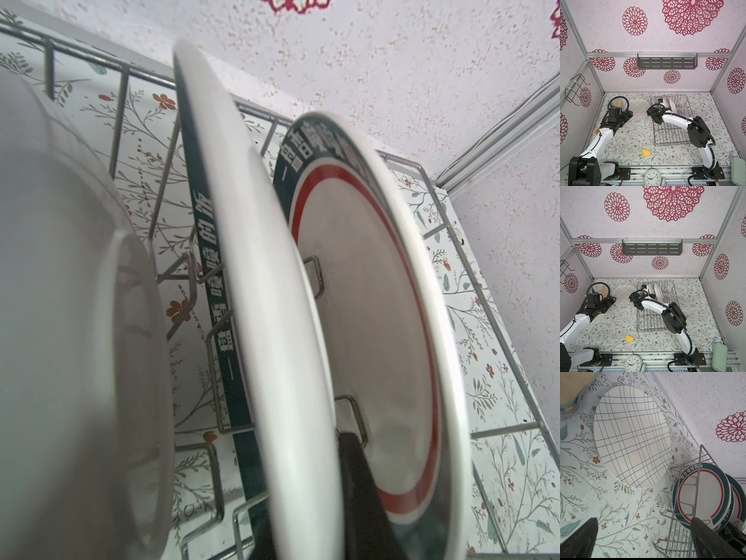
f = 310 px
(1) Is the point at (x=249, y=309) more than 10 centimeters from where the picture was taken? Answer in JSON.
Solution: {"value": false}
(2) depth of the point at (x=510, y=444)
[centimetres] Answer in JSON.
Solution: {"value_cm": 34.8}
(3) Distance from camera to the point at (x=470, y=398): does it exceed 60 centimeters? Answer in JSON.
Solution: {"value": false}
(4) Depth to the point at (x=291, y=469), please. [centimetres] Answer in JSON.
Solution: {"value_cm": 6.0}
(5) Tell me the distance between the point at (x=449, y=280) and the point at (x=291, y=469). [centimetres] Answer in JSON.
Solution: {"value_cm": 45.3}
(6) Taking depth into account, what's the distance between the point at (x=392, y=144) and the point at (x=510, y=444) (centimetres)? Answer in JSON.
Solution: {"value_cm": 45.4}
